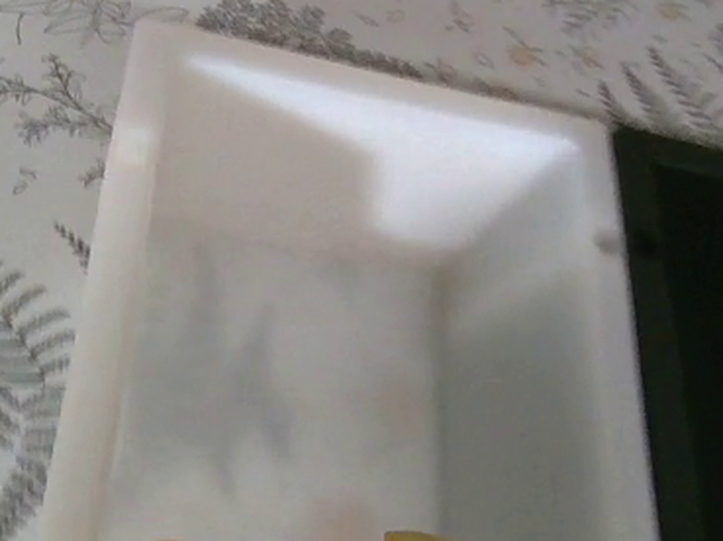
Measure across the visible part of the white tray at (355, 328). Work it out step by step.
Physical size ~ 12.0 cm
Edges: (85, 300), (636, 378)
Apparent size = sqrt((636 - 85)**2 + (378 - 300)**2) = 556 px
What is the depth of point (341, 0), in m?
0.29
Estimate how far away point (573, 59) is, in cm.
31.2
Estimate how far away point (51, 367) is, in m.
0.22
